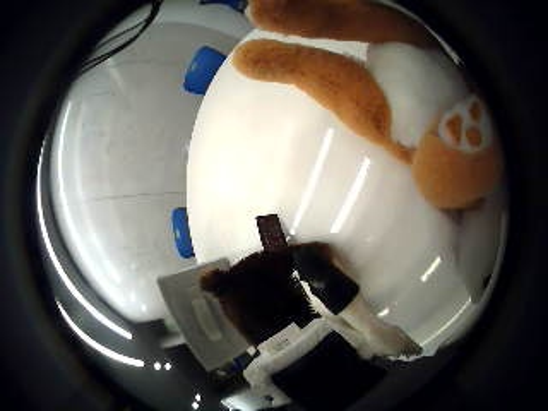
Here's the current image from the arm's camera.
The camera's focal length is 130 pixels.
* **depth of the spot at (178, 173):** 144.9 centimeters
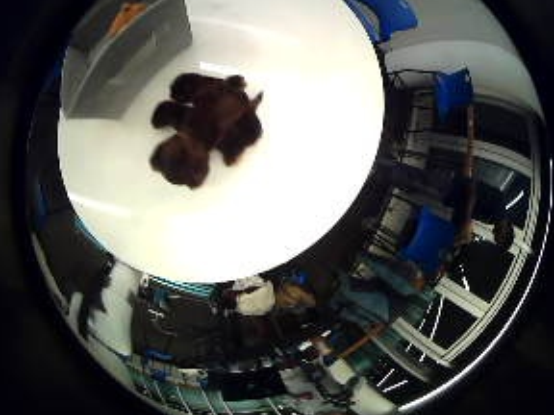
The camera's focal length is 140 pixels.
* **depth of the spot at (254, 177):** 31.2 centimeters
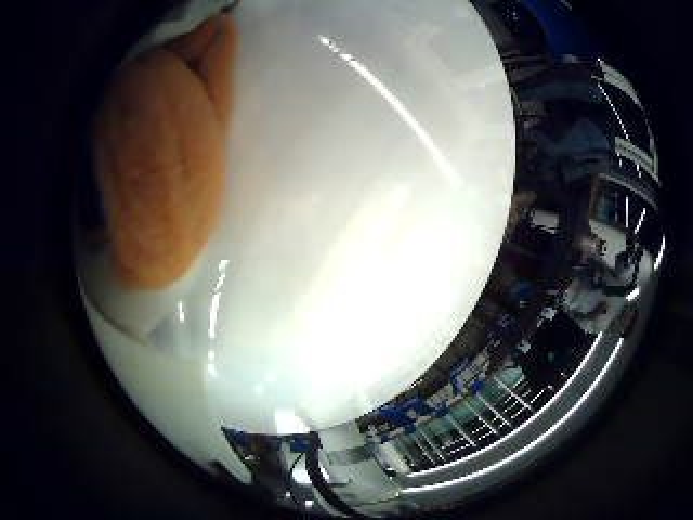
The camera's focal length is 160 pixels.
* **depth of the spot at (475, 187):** 8.0 centimeters
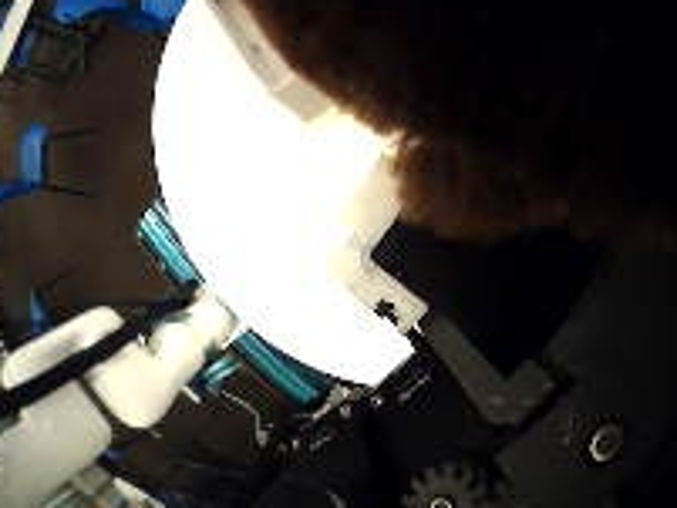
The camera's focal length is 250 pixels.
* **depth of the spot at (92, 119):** 122.7 centimeters
